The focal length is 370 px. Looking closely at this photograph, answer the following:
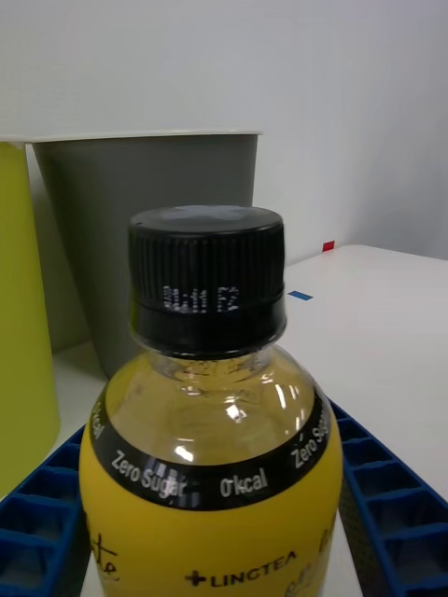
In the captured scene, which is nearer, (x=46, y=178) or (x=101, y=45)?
(x=46, y=178)

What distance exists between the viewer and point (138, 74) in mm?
415

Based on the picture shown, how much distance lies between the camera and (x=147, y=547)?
3.15 inches

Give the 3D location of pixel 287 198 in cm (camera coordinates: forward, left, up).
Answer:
(64.4, -11.5, 18.0)

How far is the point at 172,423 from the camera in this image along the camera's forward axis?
0.09 metres

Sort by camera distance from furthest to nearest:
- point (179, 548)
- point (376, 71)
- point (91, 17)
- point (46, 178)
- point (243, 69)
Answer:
point (376, 71) > point (243, 69) > point (91, 17) > point (46, 178) > point (179, 548)

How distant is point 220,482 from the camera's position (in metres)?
0.08

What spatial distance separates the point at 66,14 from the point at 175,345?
423 mm

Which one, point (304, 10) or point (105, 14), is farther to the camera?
point (304, 10)

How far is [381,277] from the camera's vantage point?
62.5 centimetres

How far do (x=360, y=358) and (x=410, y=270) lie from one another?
1.107 ft

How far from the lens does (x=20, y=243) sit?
0.23 metres

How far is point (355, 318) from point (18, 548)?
0.46 metres

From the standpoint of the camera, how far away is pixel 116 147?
0.24 metres

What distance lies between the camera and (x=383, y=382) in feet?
1.18

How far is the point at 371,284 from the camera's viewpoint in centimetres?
59.5

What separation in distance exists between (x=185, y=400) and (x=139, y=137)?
0.683ft

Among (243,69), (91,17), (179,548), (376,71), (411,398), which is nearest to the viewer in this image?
(179,548)

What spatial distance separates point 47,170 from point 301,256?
52.9 cm

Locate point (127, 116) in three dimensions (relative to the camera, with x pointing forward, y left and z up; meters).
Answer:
(0.419, 0.109, 0.212)

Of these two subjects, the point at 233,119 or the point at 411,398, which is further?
the point at 233,119

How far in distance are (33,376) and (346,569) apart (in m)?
0.23

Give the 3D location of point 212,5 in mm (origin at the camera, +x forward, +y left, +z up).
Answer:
(450, 13, 366)
